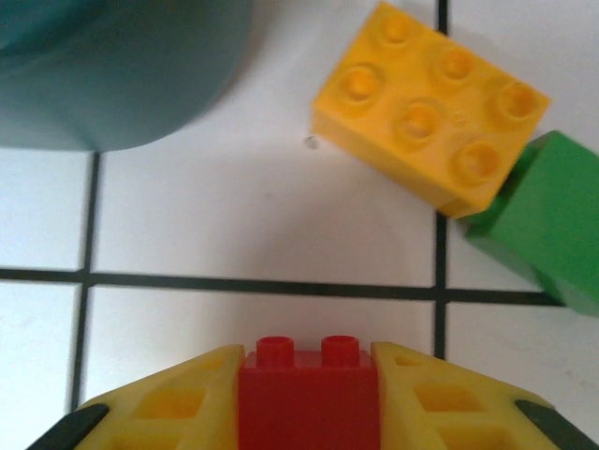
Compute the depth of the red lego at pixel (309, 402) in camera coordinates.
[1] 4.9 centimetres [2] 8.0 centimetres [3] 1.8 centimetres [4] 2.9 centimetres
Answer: 2
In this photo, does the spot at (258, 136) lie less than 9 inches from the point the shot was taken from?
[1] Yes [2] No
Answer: 1
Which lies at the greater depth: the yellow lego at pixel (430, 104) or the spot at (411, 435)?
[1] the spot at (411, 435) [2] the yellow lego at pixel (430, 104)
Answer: 2
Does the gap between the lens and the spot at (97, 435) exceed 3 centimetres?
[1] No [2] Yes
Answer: 2
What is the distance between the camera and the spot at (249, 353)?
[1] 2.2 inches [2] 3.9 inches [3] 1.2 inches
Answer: 2
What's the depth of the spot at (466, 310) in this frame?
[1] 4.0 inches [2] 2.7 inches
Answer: 1
